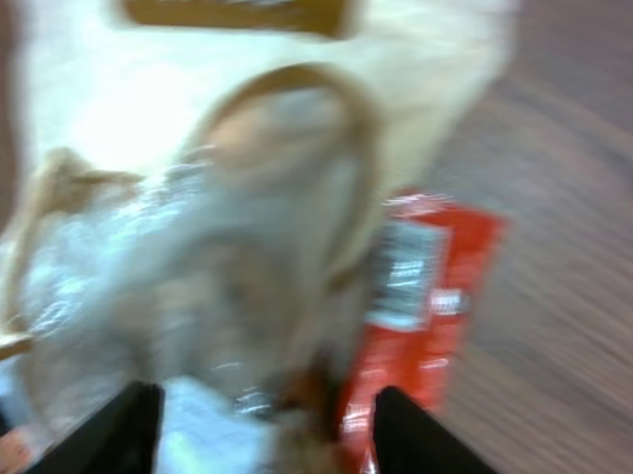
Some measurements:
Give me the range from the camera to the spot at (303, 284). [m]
About 0.143 m.
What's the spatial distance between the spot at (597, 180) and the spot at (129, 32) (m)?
About 0.149 m.
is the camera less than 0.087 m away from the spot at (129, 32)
No.
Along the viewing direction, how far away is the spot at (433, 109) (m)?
About 0.144 m.
